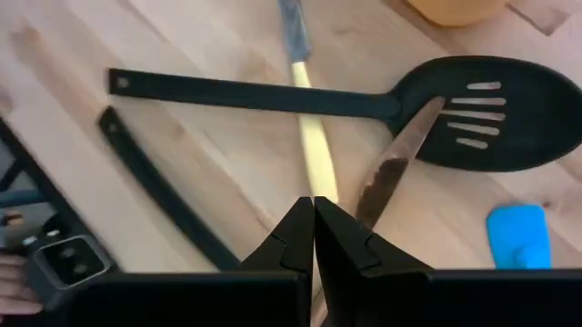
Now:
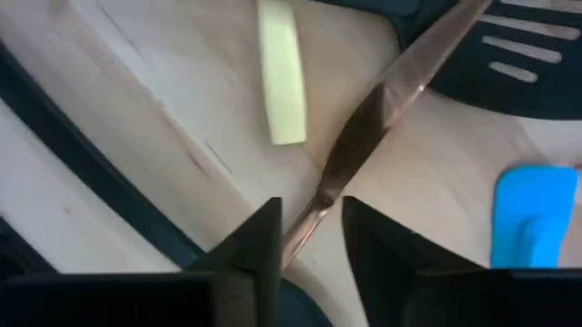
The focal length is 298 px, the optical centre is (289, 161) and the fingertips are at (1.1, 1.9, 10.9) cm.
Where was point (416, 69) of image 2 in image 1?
[407, 147]
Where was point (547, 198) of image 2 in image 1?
[527, 230]
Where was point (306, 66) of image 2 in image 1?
[333, 153]
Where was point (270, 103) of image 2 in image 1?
[312, 177]
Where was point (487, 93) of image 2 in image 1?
[457, 158]
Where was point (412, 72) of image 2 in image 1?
[404, 149]
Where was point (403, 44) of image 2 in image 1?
[394, 133]
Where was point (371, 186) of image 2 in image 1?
[392, 230]
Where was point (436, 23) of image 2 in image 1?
[414, 117]
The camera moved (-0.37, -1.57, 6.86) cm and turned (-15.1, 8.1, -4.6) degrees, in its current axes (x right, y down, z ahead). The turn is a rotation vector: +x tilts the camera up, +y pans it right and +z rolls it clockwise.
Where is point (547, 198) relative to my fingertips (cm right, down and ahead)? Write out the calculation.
Same point in image 1: (527, 230)
Lens distortion: small
With the camera's turn undone = (527, 230) rotated by (15.1, -8.1, 4.6) degrees = (456, 163)
Disparity in x = 456 - 547 = -91 px
Pixels from centre = 456 - 289 = 167 px
Depth = (focal length * move right - pixels from centre * move ahead) / disparity = (298 * (-0.37) - 167 * 6.86) / (-91) = (-110.26 - 1145.62) / (-91) = -1255.88 / (-91) = 13.8 cm
Right of the camera ~ 12.2 cm
Down from the camera ~ 1.8 cm
Offset = (right, down, depth) - fingertips = (12.2, 1.8, 13.8) - (1.1, 1.9, 10.9) = (11.1, -0.1, 2.9) cm
Is that point where the fingertips would close? no
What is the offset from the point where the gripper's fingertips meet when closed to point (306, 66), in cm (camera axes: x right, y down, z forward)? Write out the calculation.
Same point in image 1: (333, 153)
Lens distortion: small
With the camera's turn undone = (333, 153) rotated by (15.1, -8.1, 4.6) degrees = (295, 74)
Disparity in x = 295 - 306 = -11 px
Pixels from centre = 295 - 289 = 6 px
Depth = (focal length * move right - pixels from centre * move ahead) / disparity = (298 * (-0.37) - 6 * 6.86) / (-11) = (-110.26 - 41.16) / (-11) = -151.42 / (-11) = 13.8 cm
Right of the camera = (x - centre x) * depth / focal length = (306 - 289) * 13.8 / 298 = 0.8 cm
Down from the camera = (y - centre y) * depth / focal length = (66 - 161) * 13.8 / 298 = -4.4 cm
Offset = (right, down, depth) - fingertips = (0.8, -4.4, 13.8) - (1.1, 1.9, 10.9) = (-0.3, -6.3, 2.9) cm
Is that point where the fingertips would close? no
